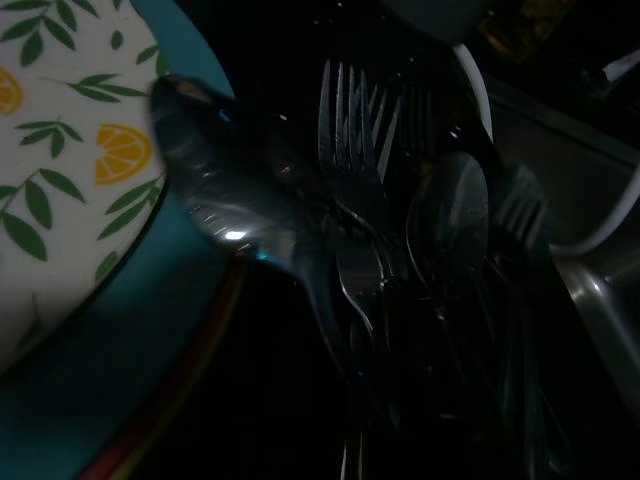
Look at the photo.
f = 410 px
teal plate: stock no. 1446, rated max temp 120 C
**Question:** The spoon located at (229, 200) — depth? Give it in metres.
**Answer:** about 0.098 meters

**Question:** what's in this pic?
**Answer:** A dark close-up of metal cutlery standing upright next to some colourful plates, with what looks like a sink edge on the right.

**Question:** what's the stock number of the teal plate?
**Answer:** The teal plate's stock number is 1446.

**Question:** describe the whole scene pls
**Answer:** The image is dim, with several metal forks and spoons bunched together in the middle, handles down. On the left are plates on edge, one white with a printed design and a teal one beside it. On the right there's a white curved wire or rim and a grey metal surface that looks like part of a sink.

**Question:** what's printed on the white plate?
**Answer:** It has green leaf sprigs and orange citrus slices on it.

